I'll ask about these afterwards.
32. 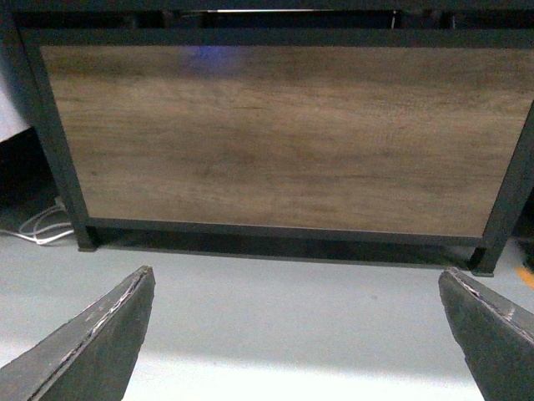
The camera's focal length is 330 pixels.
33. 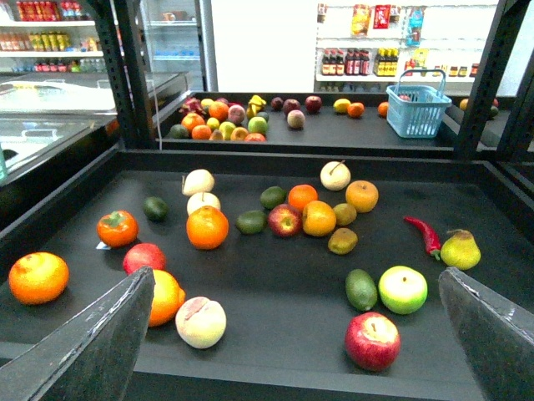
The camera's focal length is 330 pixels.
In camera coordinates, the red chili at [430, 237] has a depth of 0.759 metres.
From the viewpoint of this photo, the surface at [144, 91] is 1.104 metres away.
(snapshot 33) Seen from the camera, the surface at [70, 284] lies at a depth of 0.664 metres.
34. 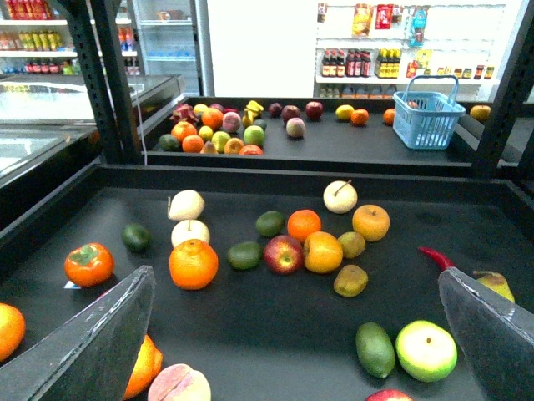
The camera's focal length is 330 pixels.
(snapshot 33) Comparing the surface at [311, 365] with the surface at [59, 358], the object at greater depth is the surface at [311, 365].
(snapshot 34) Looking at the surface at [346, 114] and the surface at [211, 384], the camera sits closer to the surface at [211, 384].
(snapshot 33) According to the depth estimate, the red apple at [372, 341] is 0.472 metres from the camera.
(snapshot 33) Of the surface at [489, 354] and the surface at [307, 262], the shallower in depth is the surface at [489, 354].
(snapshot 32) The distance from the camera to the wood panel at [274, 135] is 0.674 metres.
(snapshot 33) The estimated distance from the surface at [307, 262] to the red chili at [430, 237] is 0.292 metres.
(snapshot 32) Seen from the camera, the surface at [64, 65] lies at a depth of 0.640 metres.
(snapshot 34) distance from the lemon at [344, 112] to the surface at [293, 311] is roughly 1.249 metres
